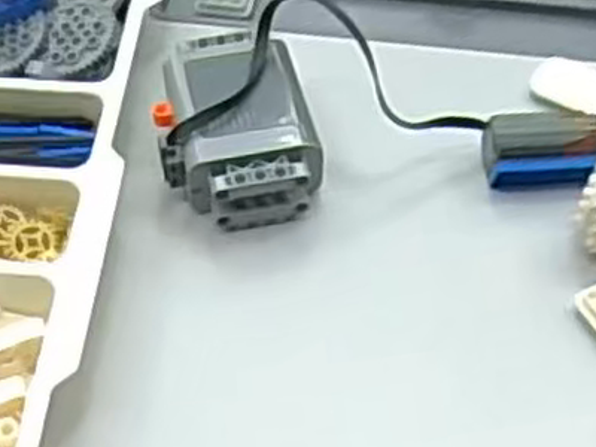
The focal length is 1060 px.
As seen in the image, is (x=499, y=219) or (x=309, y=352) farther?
(x=499, y=219)

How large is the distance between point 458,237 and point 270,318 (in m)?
0.084

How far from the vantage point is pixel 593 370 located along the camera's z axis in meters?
0.385

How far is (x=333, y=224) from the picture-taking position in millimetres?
431

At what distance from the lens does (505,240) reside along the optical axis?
1.389 feet

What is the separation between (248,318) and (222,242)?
0.124 feet

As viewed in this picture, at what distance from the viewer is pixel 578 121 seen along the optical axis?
0.438 m

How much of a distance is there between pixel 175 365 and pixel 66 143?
0.344 feet

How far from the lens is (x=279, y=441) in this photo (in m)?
0.367

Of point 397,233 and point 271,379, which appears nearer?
point 271,379

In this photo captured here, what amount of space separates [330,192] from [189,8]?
136 millimetres

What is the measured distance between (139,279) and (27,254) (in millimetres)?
44

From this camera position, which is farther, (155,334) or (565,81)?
(565,81)

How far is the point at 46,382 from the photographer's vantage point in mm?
348

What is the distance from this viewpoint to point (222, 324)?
1.309 feet

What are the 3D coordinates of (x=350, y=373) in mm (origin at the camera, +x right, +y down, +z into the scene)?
(19, 54, 385)

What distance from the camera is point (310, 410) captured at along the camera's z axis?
37.5 centimetres

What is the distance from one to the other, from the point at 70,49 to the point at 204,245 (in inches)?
4.22

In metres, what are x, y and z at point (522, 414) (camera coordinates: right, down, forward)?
(0.078, 0.067, 0.373)

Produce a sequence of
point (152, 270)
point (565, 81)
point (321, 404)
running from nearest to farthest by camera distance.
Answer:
point (321, 404) → point (152, 270) → point (565, 81)

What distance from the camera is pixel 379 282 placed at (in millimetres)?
413

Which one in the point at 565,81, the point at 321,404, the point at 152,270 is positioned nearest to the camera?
the point at 321,404

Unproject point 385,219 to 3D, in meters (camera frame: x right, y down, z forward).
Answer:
(0.036, -0.002, 0.433)
